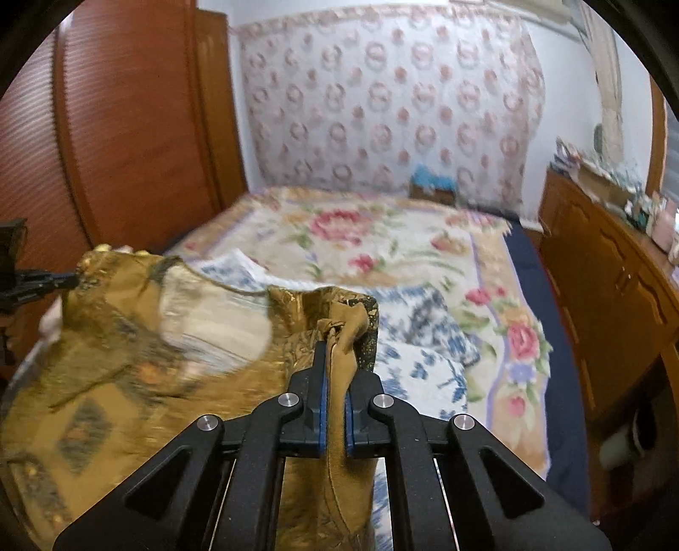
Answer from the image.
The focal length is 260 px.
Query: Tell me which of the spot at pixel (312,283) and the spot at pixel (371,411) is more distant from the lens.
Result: the spot at pixel (312,283)
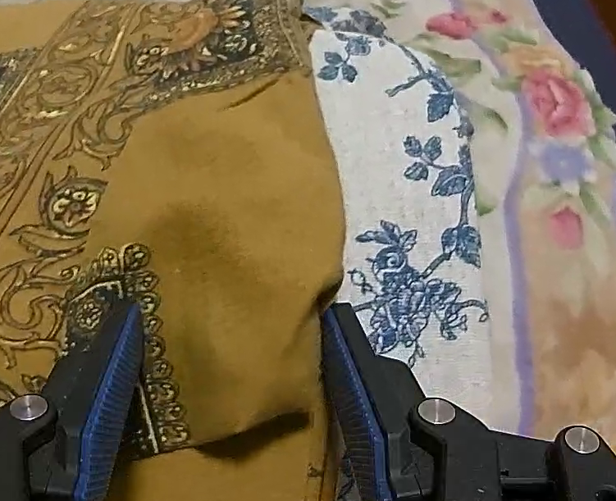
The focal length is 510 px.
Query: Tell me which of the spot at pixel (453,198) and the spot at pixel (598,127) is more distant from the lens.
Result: the spot at pixel (598,127)
